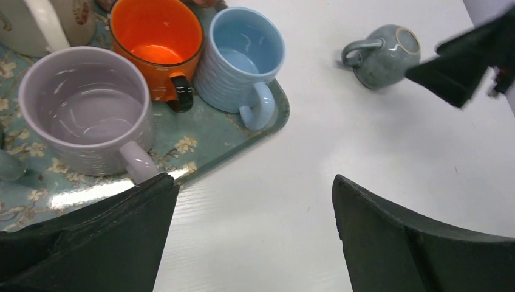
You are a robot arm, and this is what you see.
If the arm reached for the image centre instead of the lilac ceramic mug seen at 84,98, which way would it be off from the lilac ceramic mug seen at 84,98, left or right? right
Picture this frame reflected across its vertical center line. On which side of the lilac ceramic mug seen at 84,98, left or right, does the grey mug seen at 387,54 land? left
Would a gripper entering from the left border of the photo reach the grey mug seen at 387,54 sooner than one entering from the right border? no
